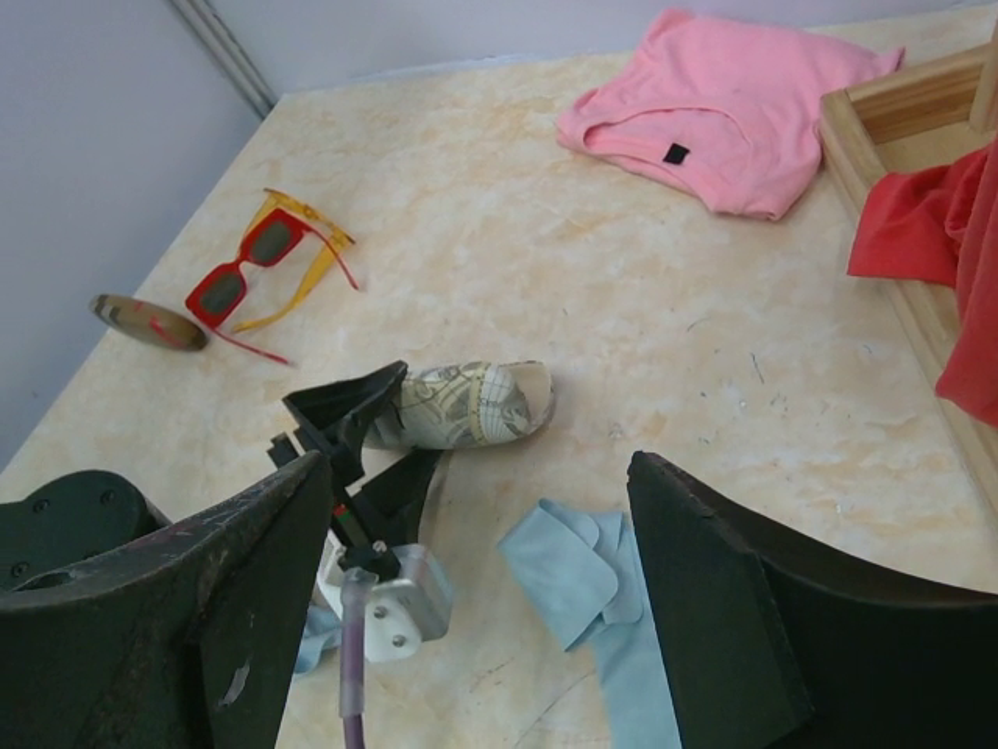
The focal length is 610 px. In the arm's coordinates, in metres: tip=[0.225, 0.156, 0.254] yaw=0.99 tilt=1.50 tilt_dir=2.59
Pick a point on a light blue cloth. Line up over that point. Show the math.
Light blue cloth: pixel (573, 560)
Spot straight below the gripper: (648, 659)
Gap right in the image ≈ -0.034 m
Gap up in the image ≈ 0.053 m
Image right, in the arm's axes = (cos(yaw), sin(yaw)) = (cos(0.99), sin(0.99)) = (0.549, 0.836)
Image up, in the arm's axes = (-sin(yaw), cos(yaw)) = (-0.836, 0.549)
Move = gap right × image right + gap up × image up = -0.034 × (0.549, 0.836) + 0.053 × (-0.836, 0.549) = (-0.063, 0.001) m
Target = tip + move = (0.225, 0.156) + (-0.063, 0.001) = (0.162, 0.157) m
Length of the move = √((-0.063)² + 0.001²) = 0.063 m
Lined up before moving (within 0.02 m)? 0.063 ≥ 0.02, so no
